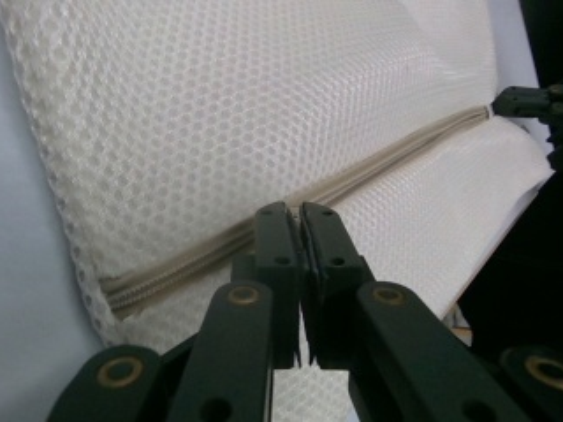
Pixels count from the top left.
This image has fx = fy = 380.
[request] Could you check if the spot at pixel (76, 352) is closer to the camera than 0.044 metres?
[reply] no
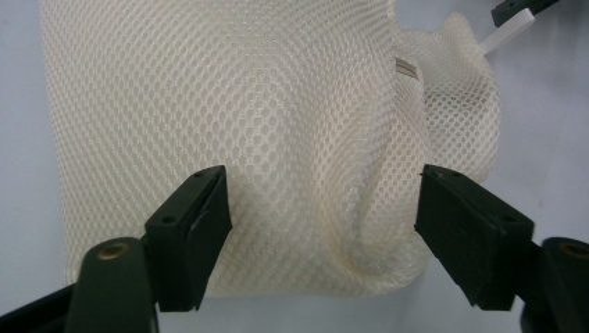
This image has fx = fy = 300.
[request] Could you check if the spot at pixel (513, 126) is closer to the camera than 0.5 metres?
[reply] yes
